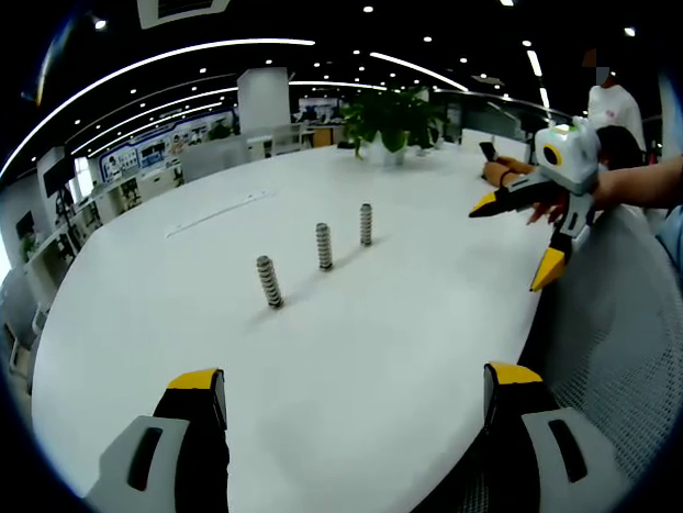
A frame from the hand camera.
Determine whether pixel [316, 102] or pixel [312, 225] is closer to the camera.
a) pixel [316, 102]
b) pixel [312, 225]
b) pixel [312, 225]
Depth of pixel [292, 190] from the viewer?
a) 1.080 meters
b) 2.093 meters
c) 0.557 meters
c) 0.557 meters
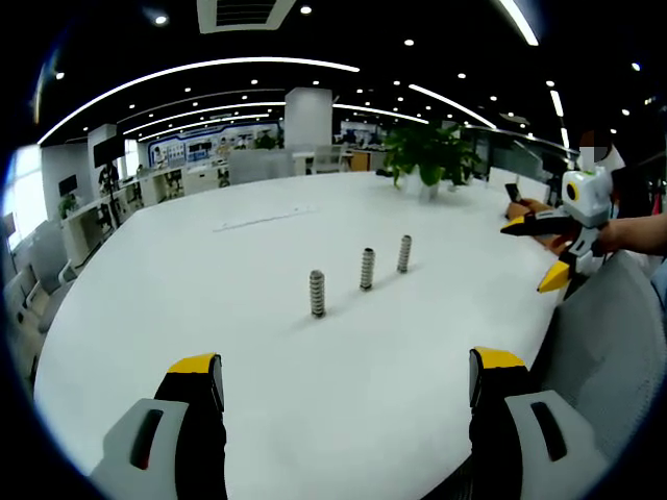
Determine whether pixel [397, 110] or pixel [221, 202] is closer to the camera.
a) pixel [397, 110]
b) pixel [221, 202]
b) pixel [221, 202]
Depth of pixel [433, 106] from the viewer?
a) 5.311 meters
b) 10.037 meters
a) 5.311 meters
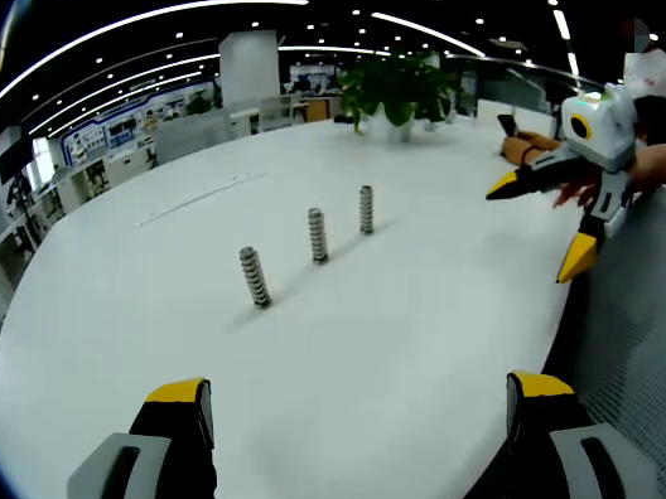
Determine whether pixel [373, 306] or pixel [512, 232] is closer to the camera.
a) pixel [373, 306]
b) pixel [512, 232]
a) pixel [373, 306]
Depth of pixel [246, 308] from the viewer?
a) 0.500 meters
b) 0.234 meters
b) 0.234 meters
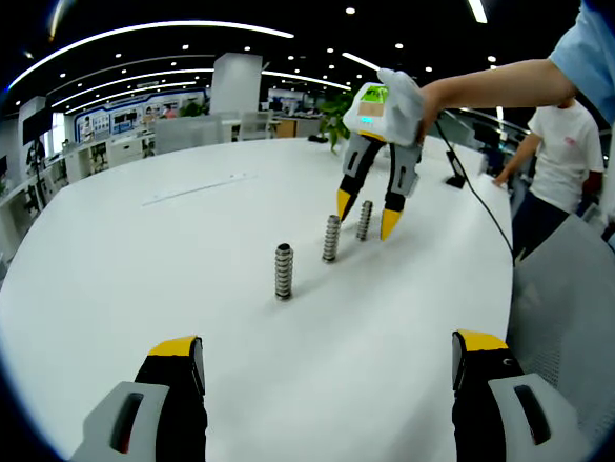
Determine whether pixel [273, 141] or pixel [489, 326] is closer to the camera.
a) pixel [273, 141]
b) pixel [489, 326]
b) pixel [489, 326]
Depth of pixel [284, 290] from the viewer?
a) 0.208 meters
b) 0.114 meters
a) 0.208 meters
